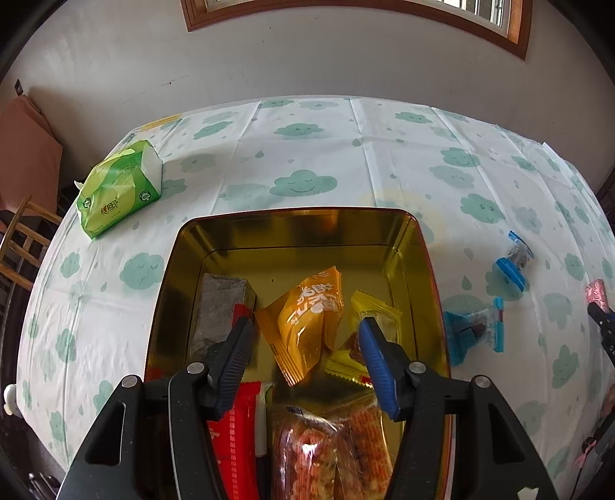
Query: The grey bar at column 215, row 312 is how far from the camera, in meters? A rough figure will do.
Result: 0.15 m
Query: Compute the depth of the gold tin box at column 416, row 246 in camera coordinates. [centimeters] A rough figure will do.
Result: 15 cm
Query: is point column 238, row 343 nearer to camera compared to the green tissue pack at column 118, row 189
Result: yep
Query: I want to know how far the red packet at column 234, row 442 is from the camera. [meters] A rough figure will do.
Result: 0.11 m
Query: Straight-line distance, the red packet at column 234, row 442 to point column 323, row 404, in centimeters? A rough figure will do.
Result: 7 cm
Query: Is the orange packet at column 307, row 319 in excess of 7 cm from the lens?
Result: yep
